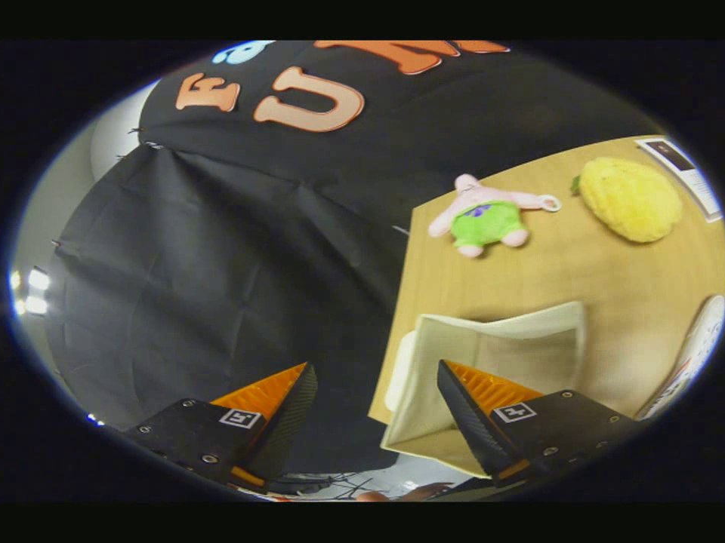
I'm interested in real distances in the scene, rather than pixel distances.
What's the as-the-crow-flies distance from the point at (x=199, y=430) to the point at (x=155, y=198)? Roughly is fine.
67 centimeters.
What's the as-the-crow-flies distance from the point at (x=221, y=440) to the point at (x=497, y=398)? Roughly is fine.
11 centimeters.
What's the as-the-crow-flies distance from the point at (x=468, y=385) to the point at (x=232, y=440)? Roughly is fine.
11 centimeters.
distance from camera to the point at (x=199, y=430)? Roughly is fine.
6 centimeters.
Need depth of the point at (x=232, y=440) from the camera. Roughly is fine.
5 centimeters.
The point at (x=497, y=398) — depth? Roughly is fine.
8 centimeters.
